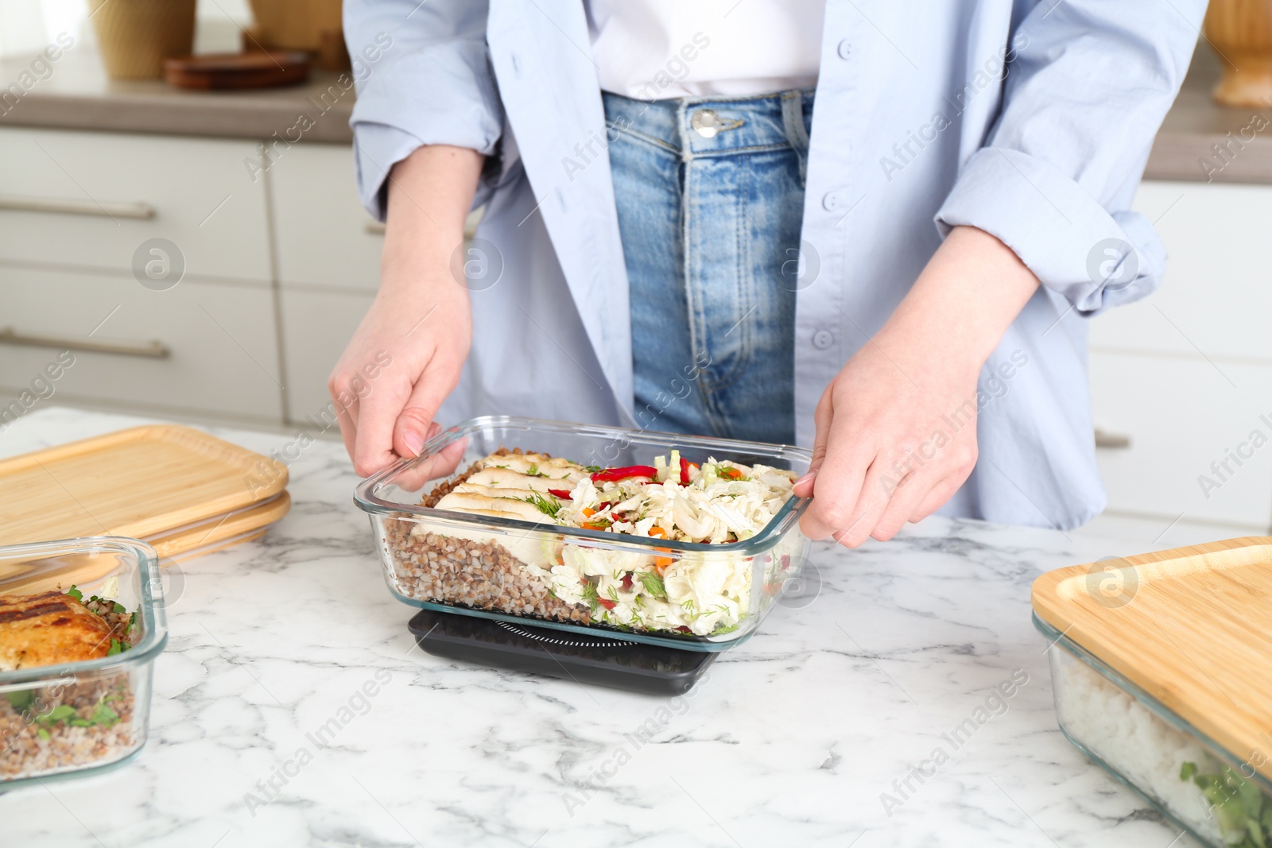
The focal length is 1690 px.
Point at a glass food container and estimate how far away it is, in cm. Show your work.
Location: (534, 549)
Edge pixels: (355, 500), (801, 565)
Apparent span = √((801 − 355)² + (565 − 500)²) = 451 px
True span ≈ 20.7 cm
Distance = focal length × true span ÷ apparent span = 1690 × 20.7 ÷ 451 = 77.6 cm
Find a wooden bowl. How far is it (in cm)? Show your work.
Location: (238, 70)
Edge pixels: (163, 72), (308, 67)
Apparent span = √((308 − 163)² + (72 − 67)²) = 145 px
True span ≈ 14.7 cm
Distance = focal length × true span ÷ apparent span = 1690 × 14.7 ÷ 145 = 171.3 cm
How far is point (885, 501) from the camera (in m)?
0.787
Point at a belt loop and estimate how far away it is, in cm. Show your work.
Location: (796, 129)
Edge pixels: (790, 90), (804, 183)
Apparent span = √((804 − 790)² + (183 − 90)²) = 94 px
True span ≈ 5.3 cm
Distance = focal length × true span ÷ apparent span = 1690 × 5.3 ÷ 94 = 95.3 cm
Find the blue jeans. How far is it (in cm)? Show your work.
Location: (711, 257)
Edge pixels: (706, 97), (719, 435)
Apparent span = √((719 − 706)² + (435 − 97)²) = 338 px
True span ≈ 20.1 cm
Distance = focal length × true span ÷ apparent span = 1690 × 20.1 ÷ 338 = 100.5 cm
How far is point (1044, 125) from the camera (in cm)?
87.8
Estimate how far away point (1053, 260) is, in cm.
85.3
